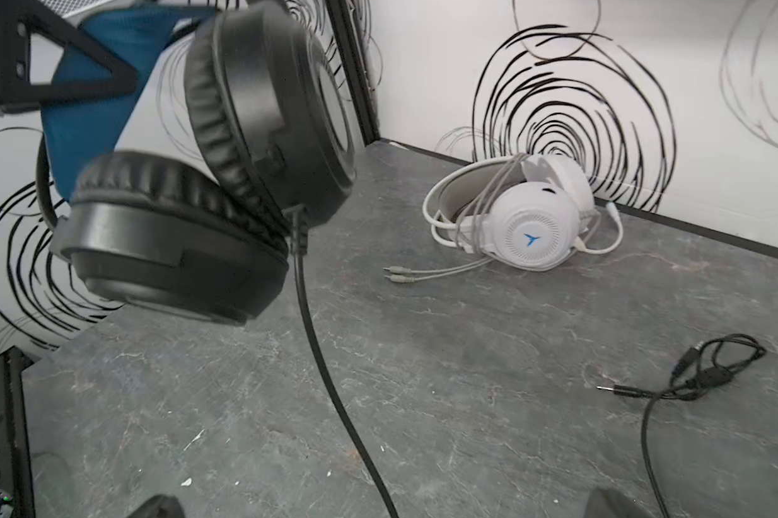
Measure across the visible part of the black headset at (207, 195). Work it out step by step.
Physical size ~ 14.2 cm
Edge pixels: (142, 306), (306, 29)
Apparent size = sqrt((306 - 142)**2 + (306 - 29)**2) = 322 px
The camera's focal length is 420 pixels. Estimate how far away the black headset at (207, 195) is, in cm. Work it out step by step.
Distance from the camera = focal length * physical size / apparent size = 420 * 14.2 / 322 = 18.5 cm
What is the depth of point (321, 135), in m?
0.194
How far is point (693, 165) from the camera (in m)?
0.500
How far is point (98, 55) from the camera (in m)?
0.277
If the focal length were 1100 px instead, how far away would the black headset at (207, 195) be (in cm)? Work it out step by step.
Distance from the camera = focal length * physical size / apparent size = 1100 * 14.2 / 322 = 48.5 cm
